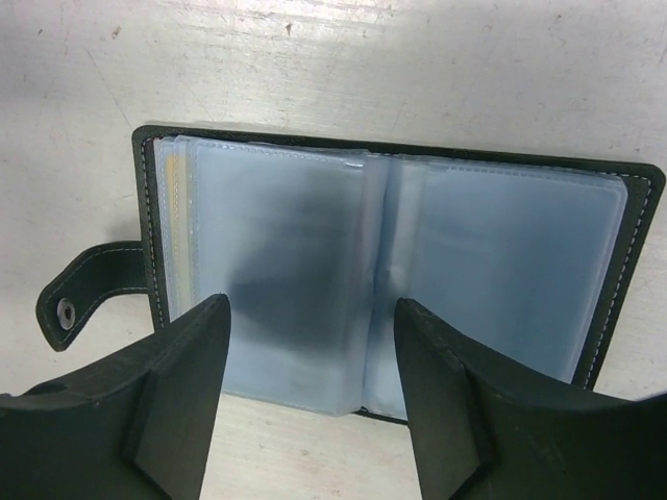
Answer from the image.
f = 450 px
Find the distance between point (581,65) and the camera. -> Roughly 12.1 cm
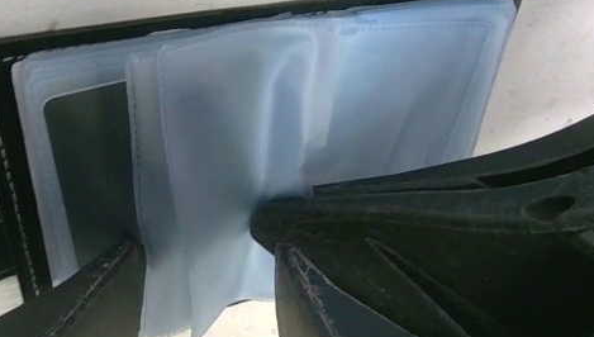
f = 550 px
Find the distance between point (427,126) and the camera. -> Roughly 18.7 cm
